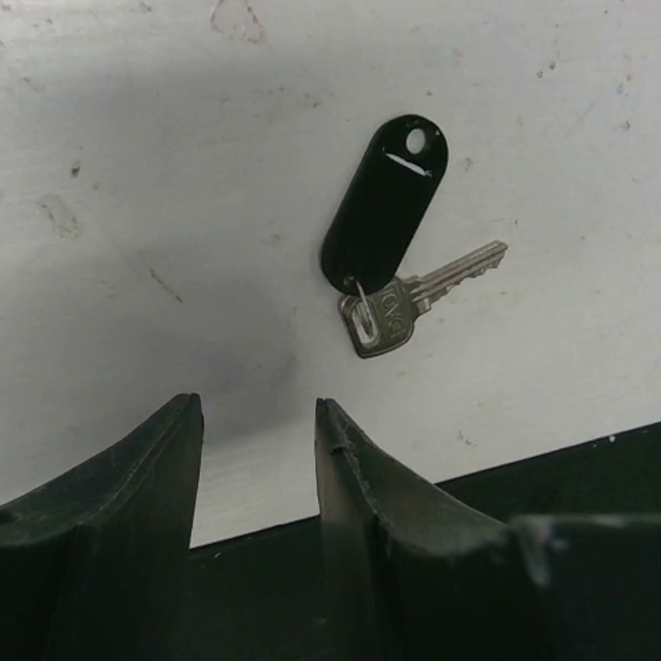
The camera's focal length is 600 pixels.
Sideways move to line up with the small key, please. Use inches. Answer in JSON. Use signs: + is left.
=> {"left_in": -1.6}
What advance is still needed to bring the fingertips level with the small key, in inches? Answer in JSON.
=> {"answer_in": 1.4}
